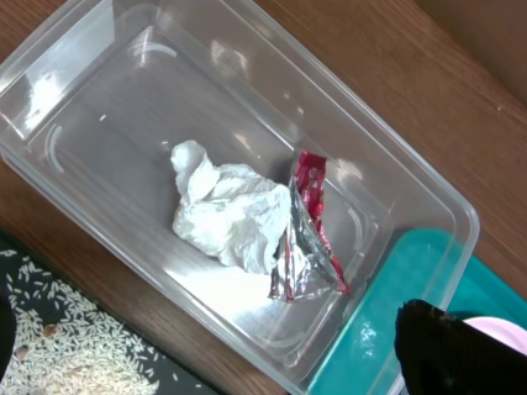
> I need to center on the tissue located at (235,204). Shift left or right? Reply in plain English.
The tissue located at (235,204) lies to the gripper's right.
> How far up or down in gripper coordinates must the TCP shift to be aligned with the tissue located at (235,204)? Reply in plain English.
The TCP, moving up or down in the tool frame to center on the tissue located at (235,204), needs to go 8.8 cm down.
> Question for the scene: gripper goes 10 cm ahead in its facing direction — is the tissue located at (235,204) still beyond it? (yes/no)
yes
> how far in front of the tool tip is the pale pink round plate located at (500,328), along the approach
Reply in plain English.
To be level with the pale pink round plate located at (500,328), the gripper must still advance 20.9 cm.
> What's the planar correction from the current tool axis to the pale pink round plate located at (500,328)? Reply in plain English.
In the tool frame, pointing the fingers straight at the pale pink round plate located at (500,328) calls for a shift of 28.4 cm to the right and 23.2 cm down.
